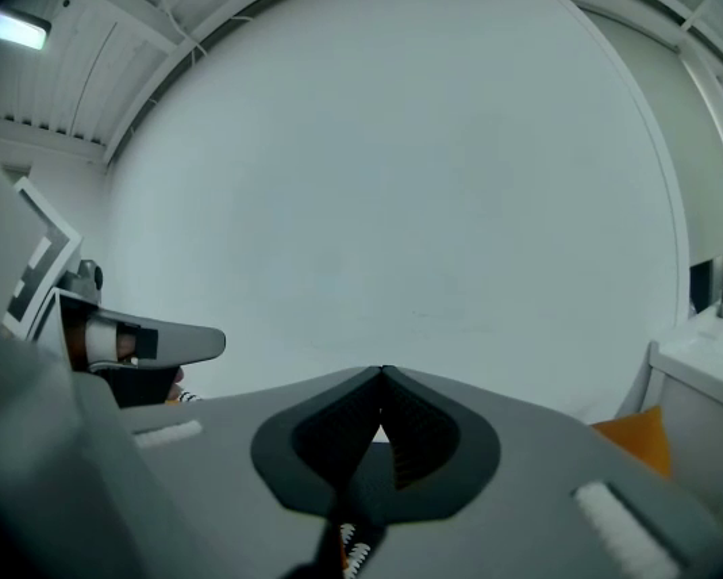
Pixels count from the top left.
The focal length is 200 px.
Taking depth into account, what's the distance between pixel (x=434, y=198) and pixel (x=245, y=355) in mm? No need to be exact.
approximately 718 millimeters

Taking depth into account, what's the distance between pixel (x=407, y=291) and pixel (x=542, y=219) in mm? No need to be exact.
approximately 337 millimeters

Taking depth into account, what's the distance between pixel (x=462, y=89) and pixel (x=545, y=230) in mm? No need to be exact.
approximately 393 millimeters

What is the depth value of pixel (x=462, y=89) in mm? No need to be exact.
approximately 322 millimeters

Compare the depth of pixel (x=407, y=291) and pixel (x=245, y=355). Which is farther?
pixel (x=245, y=355)

